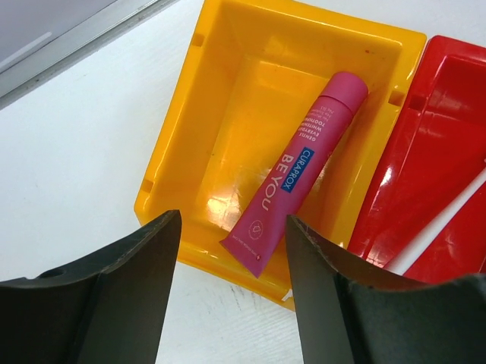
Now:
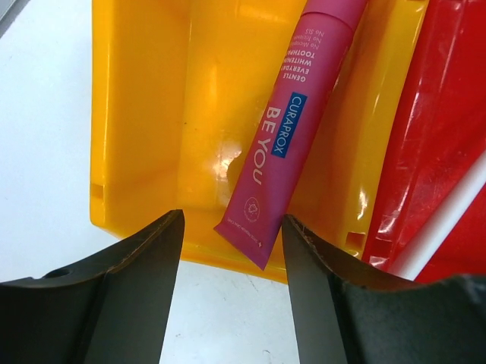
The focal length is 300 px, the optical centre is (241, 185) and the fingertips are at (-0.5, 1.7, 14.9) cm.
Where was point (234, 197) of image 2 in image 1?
[242, 218]
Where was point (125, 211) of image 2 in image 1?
[158, 207]
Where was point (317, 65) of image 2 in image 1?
[325, 132]
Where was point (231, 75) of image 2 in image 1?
[257, 126]
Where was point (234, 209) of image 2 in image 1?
[239, 228]
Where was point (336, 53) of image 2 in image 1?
[339, 127]
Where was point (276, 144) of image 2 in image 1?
[286, 181]
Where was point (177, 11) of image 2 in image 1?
[229, 74]
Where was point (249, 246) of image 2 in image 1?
[248, 259]
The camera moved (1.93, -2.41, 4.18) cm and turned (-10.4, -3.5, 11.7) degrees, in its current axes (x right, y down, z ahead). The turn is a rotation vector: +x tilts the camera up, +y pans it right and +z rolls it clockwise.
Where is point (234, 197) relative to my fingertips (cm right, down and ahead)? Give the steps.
Same point in image 1: (242, 218)
Lens distortion: small
Corrected for the turn = (242, 218) rotated by (10.4, 3.5, -11.7) degrees = (261, 161)
Shift in y = 161 - 197 = -36 px
Pixels from centre = 161 - 185 = -24 px
Depth = (focal length * move down - pixels from centre * move ahead) / shift = (300 * (-2.41) - (-24) * 4.18) / (-36) = (-723 - (-100.32)) / (-36) = -622.68 / (-36) = 17.3 cm
Right of the camera = (x - centre x) * depth / focal length = (234 - 241) * 17.3 / 300 = -0.4 cm
Down from the camera = (y - centre y) * depth / focal length = (197 - 185) * 17.3 / 300 = 0.7 cm
From the fingertips = (right, down, depth) - fingertips = (-0.4, 0.7, 17.3) - (-0.5, 1.7, 14.9) = (0.1, -1.0, 2.4) cm
Between the fingers? no
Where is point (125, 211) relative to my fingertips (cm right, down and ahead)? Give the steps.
Same point in image 1: (158, 207)
Lens distortion: small
Corrected for the turn = (158, 207) rotated by (10.4, 3.5, -11.7) degrees = (178, 167)
Shift in x = 178 - 125 = 53 px
Pixels from centre = 178 - 241 = -63 px
Depth = (focal length * move right - pixels from centre * move ahead) / shift = (300 * 1.93 - (-63) * 4.18) / 53 = (579 - (-263.34)) / 53 = 842.34 / 53 = 15.9 cm
Right of the camera = (x - centre x) * depth / focal length = (125 - 241) * 15.9 / 300 = -6.1 cm
Down from the camera = (y - centre y) * depth / focal length = (211 - 185) * 15.9 / 300 = 1.4 cm
From the fingertips = (right, down, depth) - fingertips = (-6.1, 1.4, 15.9) - (-0.5, 1.7, 14.9) = (-5.6, -0.3, 1.0) cm
Between the fingers? no
